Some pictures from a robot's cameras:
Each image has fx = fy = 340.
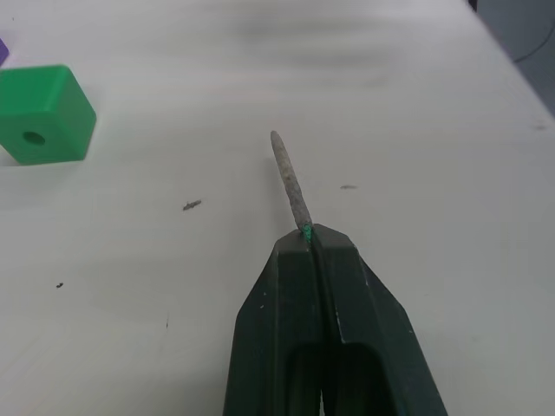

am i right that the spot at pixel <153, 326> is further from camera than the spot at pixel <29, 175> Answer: No
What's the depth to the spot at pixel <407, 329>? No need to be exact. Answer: It's about 0.06 m away.
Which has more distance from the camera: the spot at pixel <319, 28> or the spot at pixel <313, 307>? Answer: The spot at pixel <319, 28> is farther.
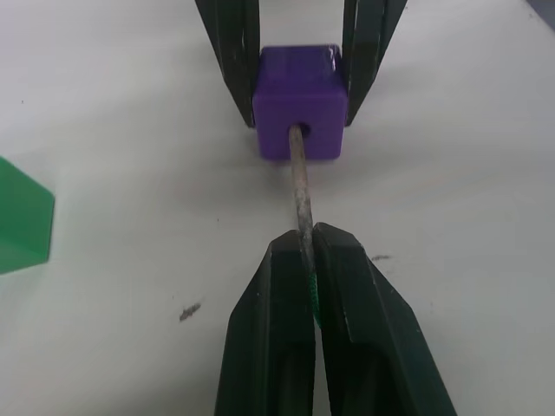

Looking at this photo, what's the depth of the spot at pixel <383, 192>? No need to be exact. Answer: Roughly 0.12 m.
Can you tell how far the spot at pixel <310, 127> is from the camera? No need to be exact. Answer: I'd estimate 0.11 m.
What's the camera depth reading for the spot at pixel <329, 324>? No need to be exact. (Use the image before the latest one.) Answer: Estimated at 0.06 m.
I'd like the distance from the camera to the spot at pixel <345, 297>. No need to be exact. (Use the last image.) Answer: I'd estimate 0.07 m.
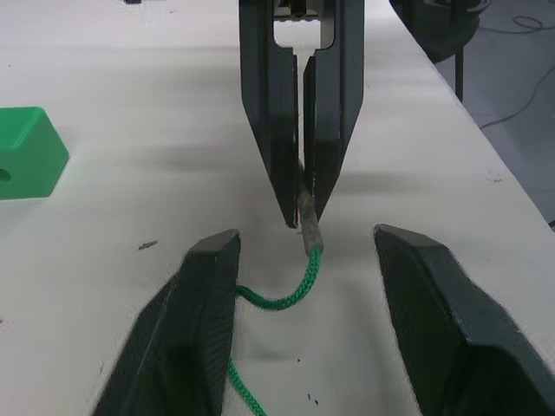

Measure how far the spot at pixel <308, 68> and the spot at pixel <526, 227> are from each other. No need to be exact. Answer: Straight line: 0.11 m.
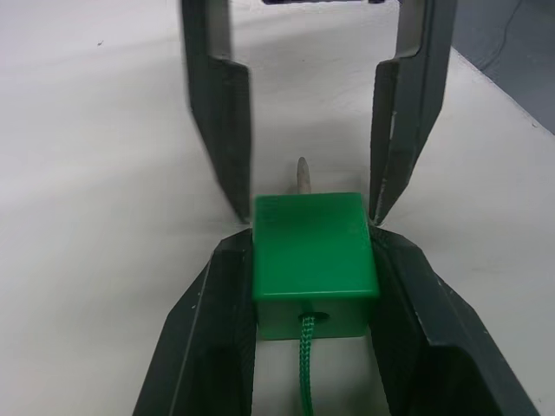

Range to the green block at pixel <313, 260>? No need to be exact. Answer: 0.08 m or so.
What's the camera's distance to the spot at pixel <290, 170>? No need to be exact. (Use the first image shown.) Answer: It's roughly 0.13 m from the lens.
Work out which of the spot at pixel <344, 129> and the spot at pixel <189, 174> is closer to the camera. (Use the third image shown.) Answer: The nearer one is the spot at pixel <344, 129>.
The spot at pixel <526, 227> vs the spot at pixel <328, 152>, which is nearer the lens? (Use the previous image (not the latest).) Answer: It's the spot at pixel <328, 152>.
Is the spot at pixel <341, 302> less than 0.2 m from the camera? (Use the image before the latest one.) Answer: Yes
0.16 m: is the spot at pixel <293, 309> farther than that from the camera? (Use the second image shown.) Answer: No
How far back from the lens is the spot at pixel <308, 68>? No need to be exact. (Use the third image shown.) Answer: Its depth is about 0.10 m.
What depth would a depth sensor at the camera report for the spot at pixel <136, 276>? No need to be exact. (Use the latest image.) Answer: Its depth is about 0.11 m.
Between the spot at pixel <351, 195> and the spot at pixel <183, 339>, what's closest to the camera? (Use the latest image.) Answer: It looks like the spot at pixel <183, 339> is nearer.
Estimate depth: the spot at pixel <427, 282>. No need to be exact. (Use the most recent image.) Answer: Approximately 0.07 m.
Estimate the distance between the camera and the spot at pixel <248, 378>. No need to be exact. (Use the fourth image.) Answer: It's about 0.07 m away.
